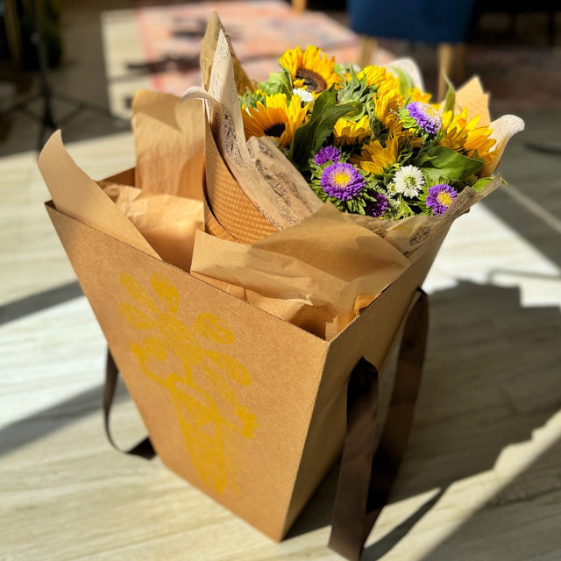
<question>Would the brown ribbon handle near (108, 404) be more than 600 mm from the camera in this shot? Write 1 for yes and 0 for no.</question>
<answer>1</answer>
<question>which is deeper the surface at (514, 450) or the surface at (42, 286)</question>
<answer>the surface at (42, 286)</answer>
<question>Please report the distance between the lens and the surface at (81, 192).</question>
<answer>around 776 mm</answer>
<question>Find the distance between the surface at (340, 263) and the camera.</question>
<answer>around 712 mm</answer>
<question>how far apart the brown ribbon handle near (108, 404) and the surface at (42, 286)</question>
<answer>around 393 mm</answer>
